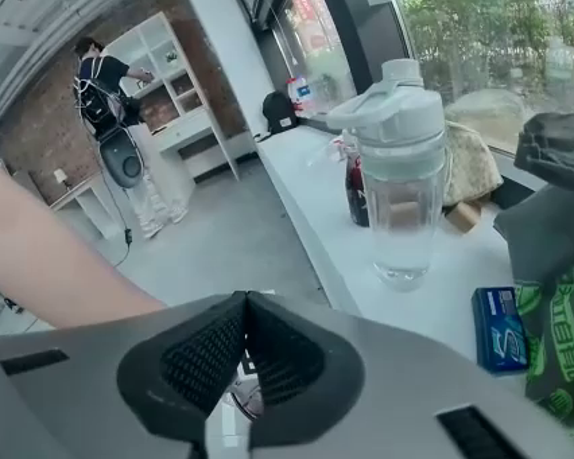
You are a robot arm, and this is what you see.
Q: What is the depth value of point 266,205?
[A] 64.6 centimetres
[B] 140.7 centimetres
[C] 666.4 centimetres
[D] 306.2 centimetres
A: B
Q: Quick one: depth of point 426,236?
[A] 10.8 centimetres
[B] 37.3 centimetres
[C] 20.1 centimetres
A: C
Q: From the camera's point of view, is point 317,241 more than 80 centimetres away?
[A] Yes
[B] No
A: B
